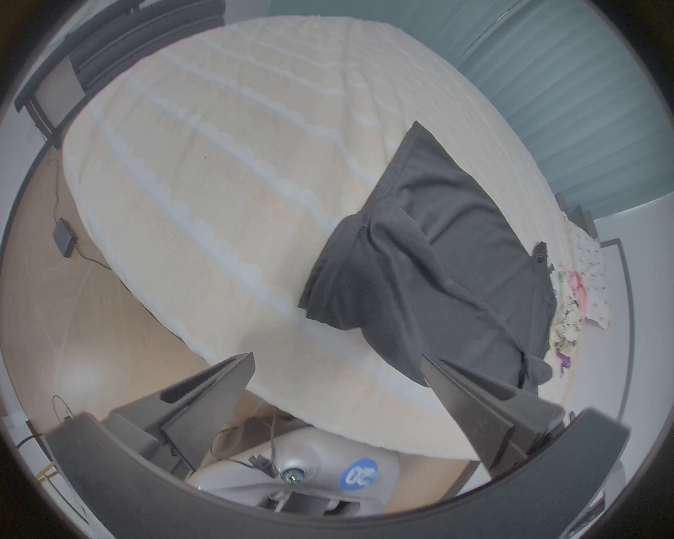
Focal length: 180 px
Could you estimate how far the spot at (178, 171) is from the camera? Tell me briefly.
Answer:
Close to 0.12 meters.
Which has the lower depth value, the spot at (338, 135) or the spot at (359, 380)? Tell me briefly.
Answer:
The spot at (359, 380) is nearer.
Give the depth of the spot at (468, 334) relative to the camera. Tell me briefly.
Answer:
Looks like 0.18 meters.
Say the depth of the spot at (413, 309). Tell me briefly.
Answer:
The depth is 0.16 meters.
Given the spot at (410, 119) and the spot at (473, 140), return the one farther from the camera. Tell me briefly.
Answer:
It's the spot at (473, 140).
